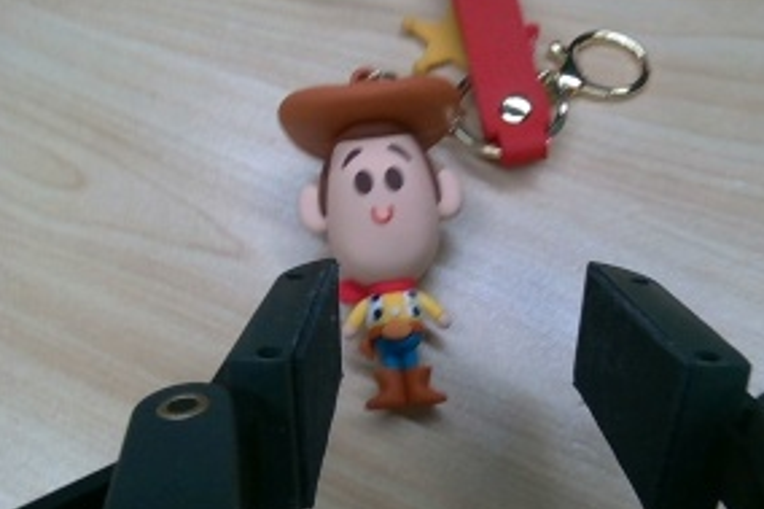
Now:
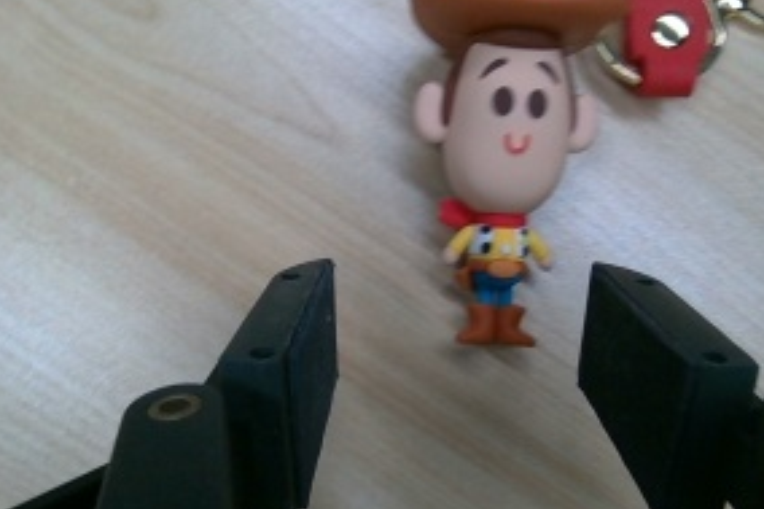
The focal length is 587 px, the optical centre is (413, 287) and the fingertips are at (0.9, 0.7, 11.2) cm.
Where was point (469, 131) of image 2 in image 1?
[342, 214]
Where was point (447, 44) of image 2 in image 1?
[323, 154]
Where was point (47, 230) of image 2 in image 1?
out of view
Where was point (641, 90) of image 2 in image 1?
[504, 161]
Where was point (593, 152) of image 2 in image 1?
[476, 221]
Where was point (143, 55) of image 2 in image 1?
[72, 216]
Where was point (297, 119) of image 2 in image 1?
[206, 243]
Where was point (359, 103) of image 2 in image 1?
[260, 220]
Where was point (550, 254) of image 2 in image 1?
[446, 313]
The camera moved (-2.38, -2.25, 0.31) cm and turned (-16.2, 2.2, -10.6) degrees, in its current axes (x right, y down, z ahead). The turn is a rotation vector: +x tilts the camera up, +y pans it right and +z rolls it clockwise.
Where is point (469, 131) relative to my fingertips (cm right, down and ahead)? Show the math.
Match in image 1: (342, 214)
Lens distortion: small
Without the rotation = (342, 214) rotated by (16.2, -2.2, 10.6) degrees = (344, 19)
Disparity in x = 344 − 469 = -125 px
Pixels from centre = 344 − 413 = -69 px
Depth = (focal length × move right − pixels from centre × move ahead) / disparity = (587 × (-2.38) − (-69) × 0.31) / (-125) = (-1397.06 − (-21.39)) / (-125) = -1375.67 / (-125) = 11.0 cm
Right of the camera = (x − centre x) × depth / focal length = (469 − 413) × 11.0 / 587 = 1.0 cm
Down from the camera = (y − centre y) × depth / focal length = (131 − 287) × 11.0 / 587 = -2.9 cm
From the fingertips = (right, down, depth) − fingertips = (1.0, -2.9, 11.0) − (0.9, 0.7, 11.2) = (0.1, -3.6, -0.2) cm
If I closed now, would that point be between the fingertips? no
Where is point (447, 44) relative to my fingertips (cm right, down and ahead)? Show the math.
Match in image 1: (323, 154)
Lens distortion: small
Without the rotation = (323, 154) rotated by (16.2, -2.2, 10.6) degrees = (334, -58)
Disparity in x = 334 − 447 = -113 px
Pixels from centre = 334 − 413 = -79 px
Depth = (focal length × move right − pixels from centre × move ahead) / disparity = (587 × (-2.38) − (-79) × 0.31) / (-113) = (-1397.06 − (-24.49)) / (-113) = -1372.57 / (-113) = 12.1 cm
Right of the camera = (x − centre x) × depth / focal length = (447 − 413) × 12.1 / 587 = 0.7 cm
Down from the camera = (y − centre y) × depth / focal length = (44 − 287) × 12.1 / 587 = -5.0 cm
From the fingertips = (right, down, depth) − fingertips = (0.7, -5.0, 12.1) − (0.9, 0.7, 11.2) = (-0.2, -5.7, 0.9) cm
If I closed now, would that point be between the fingertips? no
